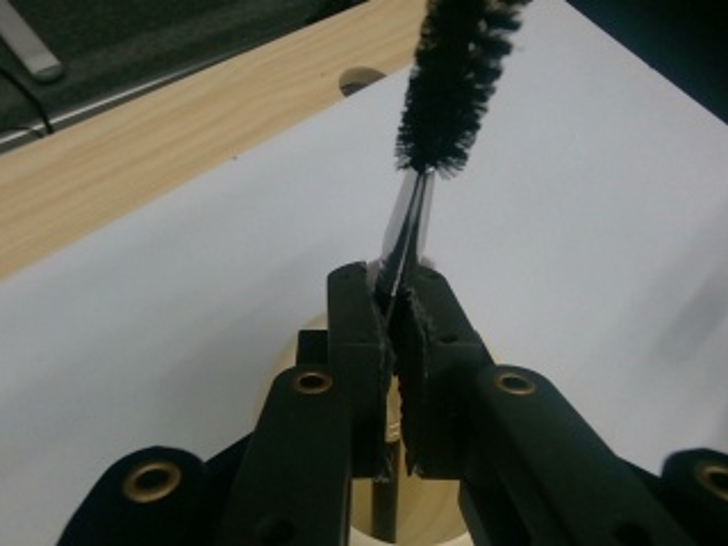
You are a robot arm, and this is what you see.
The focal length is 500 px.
Query: Which object lies further away from the lens, the black bristles @ (453, 78) or the surface at (613, 319)?
Result: the surface at (613, 319)
Query: does the camera sit more than 0.13 meters from the surface at (53, 265)
Result: yes
Query: Work out which of the surface at (14, 376) and the surface at (319, 128) is closer to the camera.
Result: the surface at (14, 376)
Query: Compute the depth of the surface at (308, 255) in camera coordinates. Report lengths in m.
Result: ~0.308 meters
Query: What's the length of the vector from the black bristles @ (453, 78) to the surface at (319, 128) (m)?
Result: ~0.290 meters
Query: Find the distance between the surface at (285, 258) and the camera. Report lengths in m.
Result: ~0.303 meters
Query: Depth estimate for the surface at (55, 119), please. Report lengths in m.
Result: ~1.092 meters
